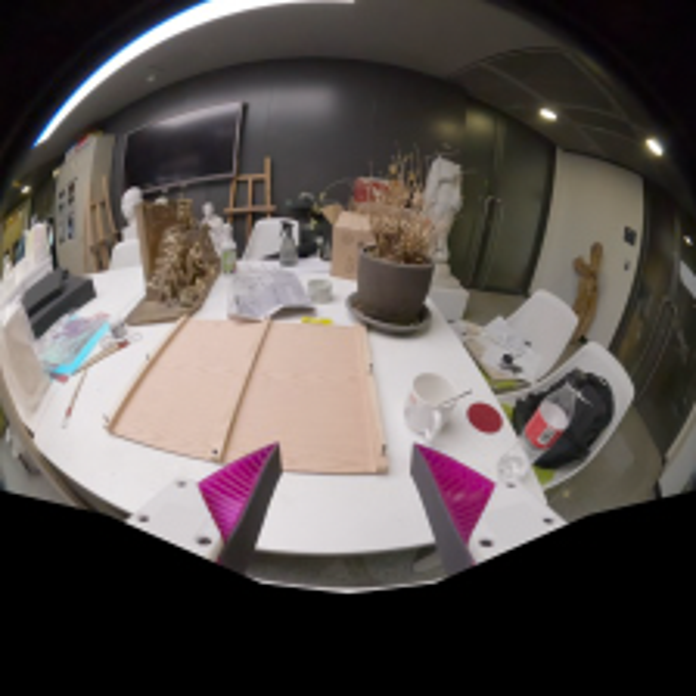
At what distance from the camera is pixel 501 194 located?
103.46 inches

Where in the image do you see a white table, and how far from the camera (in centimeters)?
(343, 498), 36.5 centimeters

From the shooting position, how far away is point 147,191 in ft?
6.071

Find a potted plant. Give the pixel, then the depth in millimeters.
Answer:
(396, 274), 684 millimeters

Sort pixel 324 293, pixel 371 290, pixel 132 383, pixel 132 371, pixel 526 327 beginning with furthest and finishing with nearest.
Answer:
pixel 526 327, pixel 324 293, pixel 371 290, pixel 132 371, pixel 132 383

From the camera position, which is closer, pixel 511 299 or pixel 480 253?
pixel 480 253

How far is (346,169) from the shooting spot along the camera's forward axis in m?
2.244

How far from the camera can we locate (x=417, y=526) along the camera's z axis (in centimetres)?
32.9

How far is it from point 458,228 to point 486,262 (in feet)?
2.145

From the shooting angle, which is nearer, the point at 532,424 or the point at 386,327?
the point at 532,424

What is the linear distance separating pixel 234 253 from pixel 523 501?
1.169m

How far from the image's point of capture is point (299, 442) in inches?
17.47

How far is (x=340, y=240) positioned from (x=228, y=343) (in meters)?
0.602

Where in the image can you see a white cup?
[427,402]

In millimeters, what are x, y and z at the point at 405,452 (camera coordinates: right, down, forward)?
(99, 186, 448)

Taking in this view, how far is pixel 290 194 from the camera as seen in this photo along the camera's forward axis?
2312 mm

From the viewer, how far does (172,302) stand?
2.370 ft

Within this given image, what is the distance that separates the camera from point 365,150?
2.150 meters

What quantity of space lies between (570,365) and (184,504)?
1.295m

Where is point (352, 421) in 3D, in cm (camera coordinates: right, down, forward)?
(0.5, 14.0, 49.7)
